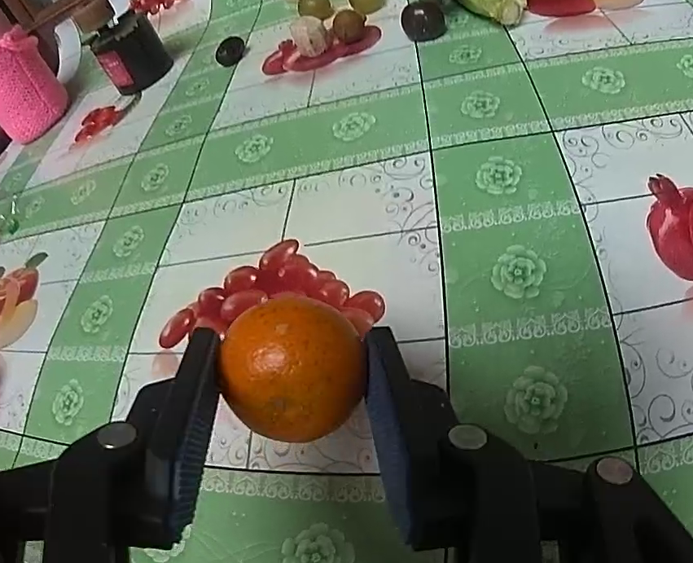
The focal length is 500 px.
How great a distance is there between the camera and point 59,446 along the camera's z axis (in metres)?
0.19

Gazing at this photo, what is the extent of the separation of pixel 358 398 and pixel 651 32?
0.26 meters

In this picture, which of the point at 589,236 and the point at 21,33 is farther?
the point at 21,33

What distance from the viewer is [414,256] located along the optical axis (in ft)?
0.62

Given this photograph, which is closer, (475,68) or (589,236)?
(589,236)

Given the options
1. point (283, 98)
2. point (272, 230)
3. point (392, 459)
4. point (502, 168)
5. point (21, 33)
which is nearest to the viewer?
point (392, 459)

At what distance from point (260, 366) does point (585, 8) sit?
29.1 centimetres

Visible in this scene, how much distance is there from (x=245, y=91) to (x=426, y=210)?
17.8 centimetres

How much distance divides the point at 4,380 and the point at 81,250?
91 mm

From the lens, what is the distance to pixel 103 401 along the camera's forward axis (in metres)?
0.19

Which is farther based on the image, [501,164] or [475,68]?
[475,68]

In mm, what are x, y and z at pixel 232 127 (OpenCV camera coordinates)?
(-68, -92, 286)

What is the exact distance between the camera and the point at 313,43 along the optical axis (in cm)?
30.2

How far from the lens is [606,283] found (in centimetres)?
15.8

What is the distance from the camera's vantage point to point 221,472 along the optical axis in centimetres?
16.2

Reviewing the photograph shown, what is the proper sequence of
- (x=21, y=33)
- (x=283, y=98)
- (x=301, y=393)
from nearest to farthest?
(x=301, y=393) → (x=283, y=98) → (x=21, y=33)

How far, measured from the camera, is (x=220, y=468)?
16.3 cm

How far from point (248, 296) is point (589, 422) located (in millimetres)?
138

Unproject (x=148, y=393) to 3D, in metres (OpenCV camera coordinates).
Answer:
(-0.040, 0.024, 0.096)

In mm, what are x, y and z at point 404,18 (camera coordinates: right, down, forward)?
(39, -159, 276)

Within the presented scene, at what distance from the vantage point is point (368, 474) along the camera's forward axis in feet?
0.49

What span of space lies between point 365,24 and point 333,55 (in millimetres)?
40

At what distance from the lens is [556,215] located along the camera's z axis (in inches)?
7.07
